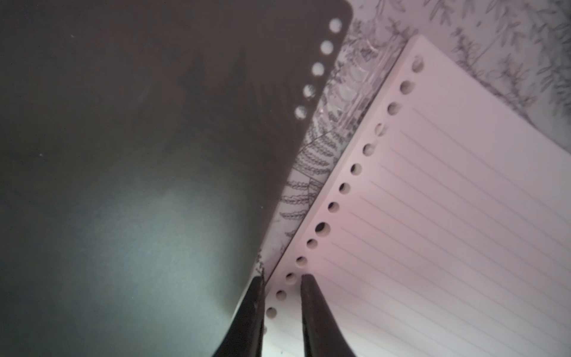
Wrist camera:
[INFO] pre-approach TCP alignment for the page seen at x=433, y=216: 7.2 cm to the right, 2.9 cm up.
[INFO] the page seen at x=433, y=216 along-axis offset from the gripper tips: 1.7 cm.
